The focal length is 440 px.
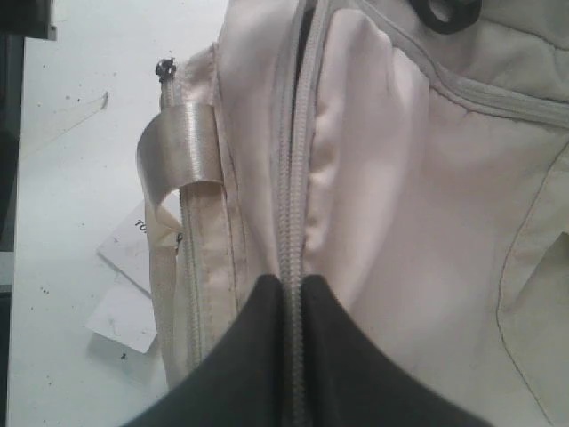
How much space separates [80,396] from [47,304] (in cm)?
6.9

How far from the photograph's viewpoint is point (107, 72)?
1.277 feet

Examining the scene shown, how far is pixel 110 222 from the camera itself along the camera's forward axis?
34.1cm

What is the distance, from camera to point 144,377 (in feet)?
0.997

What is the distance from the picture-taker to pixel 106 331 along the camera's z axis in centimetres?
31.4

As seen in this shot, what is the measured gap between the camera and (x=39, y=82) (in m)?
0.383

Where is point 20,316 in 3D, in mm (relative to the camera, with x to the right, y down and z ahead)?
(-188, 87, 315)

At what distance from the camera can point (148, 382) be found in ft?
0.994

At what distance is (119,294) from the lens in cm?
32.3

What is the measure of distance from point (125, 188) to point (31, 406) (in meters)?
0.163

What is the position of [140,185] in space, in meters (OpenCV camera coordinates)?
(-0.116, -0.007, 0.354)

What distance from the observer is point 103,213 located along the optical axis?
1.128ft

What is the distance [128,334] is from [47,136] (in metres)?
0.178

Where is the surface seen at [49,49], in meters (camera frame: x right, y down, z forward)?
(-0.210, -0.130, 0.396)

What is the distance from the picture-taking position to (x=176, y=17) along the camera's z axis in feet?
1.356

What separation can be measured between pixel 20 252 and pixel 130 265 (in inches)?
3.27

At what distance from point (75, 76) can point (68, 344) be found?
22.4cm

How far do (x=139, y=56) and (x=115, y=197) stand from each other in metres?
0.135
